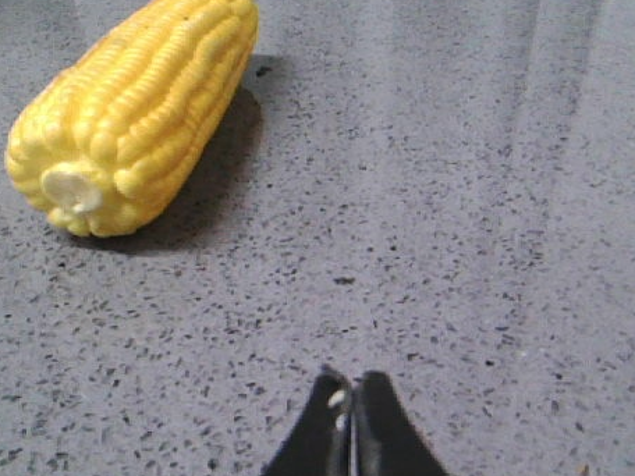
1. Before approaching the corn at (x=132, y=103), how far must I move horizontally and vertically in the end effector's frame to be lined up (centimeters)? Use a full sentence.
Move the gripper 6.3 cm to the left and 3.7 cm up.
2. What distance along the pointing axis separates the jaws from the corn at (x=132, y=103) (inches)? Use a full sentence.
Along the gripper's pointing direction, the corn at (x=132, y=103) lies ahead of the fingertips by 4.0 in.
